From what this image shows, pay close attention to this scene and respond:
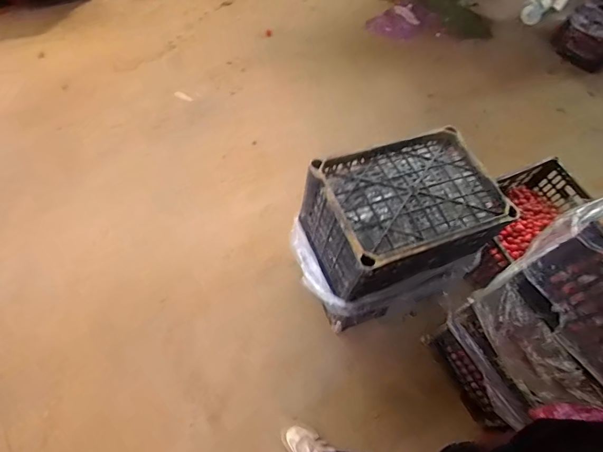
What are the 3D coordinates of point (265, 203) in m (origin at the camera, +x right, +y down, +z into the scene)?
(-0.138, -0.086, 1.488)

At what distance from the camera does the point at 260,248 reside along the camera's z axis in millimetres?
1415

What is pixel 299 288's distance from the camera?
1342 mm

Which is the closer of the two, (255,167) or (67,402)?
(67,402)

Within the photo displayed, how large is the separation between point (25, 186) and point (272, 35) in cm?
135.6

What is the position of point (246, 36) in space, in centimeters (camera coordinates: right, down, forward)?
(-28.5, -98.9, 202.5)

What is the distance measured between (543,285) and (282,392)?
0.801 metres

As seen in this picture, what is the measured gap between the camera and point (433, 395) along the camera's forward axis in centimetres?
125.7

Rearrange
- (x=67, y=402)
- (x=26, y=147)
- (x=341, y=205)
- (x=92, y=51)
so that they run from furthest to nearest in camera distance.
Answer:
(x=92, y=51) > (x=26, y=147) > (x=67, y=402) > (x=341, y=205)

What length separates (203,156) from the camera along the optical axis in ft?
5.420

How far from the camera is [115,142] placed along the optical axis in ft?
5.354

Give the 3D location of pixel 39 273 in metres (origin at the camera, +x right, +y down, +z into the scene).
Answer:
(-0.893, 0.161, 1.326)

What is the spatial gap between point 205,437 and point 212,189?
2.893 feet

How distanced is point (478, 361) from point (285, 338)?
581mm

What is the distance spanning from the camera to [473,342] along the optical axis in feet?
3.520

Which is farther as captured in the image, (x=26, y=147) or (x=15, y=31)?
(x=15, y=31)

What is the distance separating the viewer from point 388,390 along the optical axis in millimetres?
1273

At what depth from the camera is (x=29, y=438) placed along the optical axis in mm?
1108

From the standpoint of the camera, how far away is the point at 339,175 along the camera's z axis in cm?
102.8

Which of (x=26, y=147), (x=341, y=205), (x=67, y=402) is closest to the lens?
(x=341, y=205)

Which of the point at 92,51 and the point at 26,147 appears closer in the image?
the point at 26,147

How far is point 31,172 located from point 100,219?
32.4 centimetres

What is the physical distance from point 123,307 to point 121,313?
0.021m
